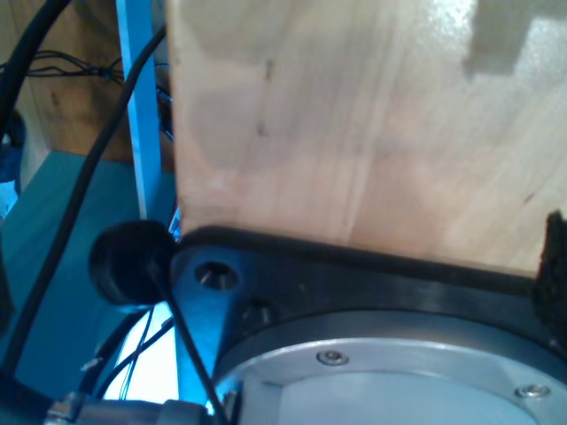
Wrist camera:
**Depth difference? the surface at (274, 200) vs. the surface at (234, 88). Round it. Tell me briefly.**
Something like 0.02 m.

